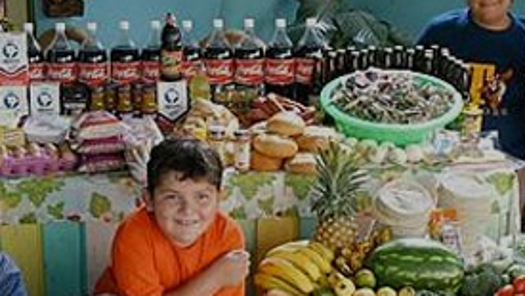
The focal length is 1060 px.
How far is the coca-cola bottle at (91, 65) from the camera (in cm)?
428.9
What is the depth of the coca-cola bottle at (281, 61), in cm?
443.4
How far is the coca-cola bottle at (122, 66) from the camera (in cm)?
432.0
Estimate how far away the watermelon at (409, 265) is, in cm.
337.5
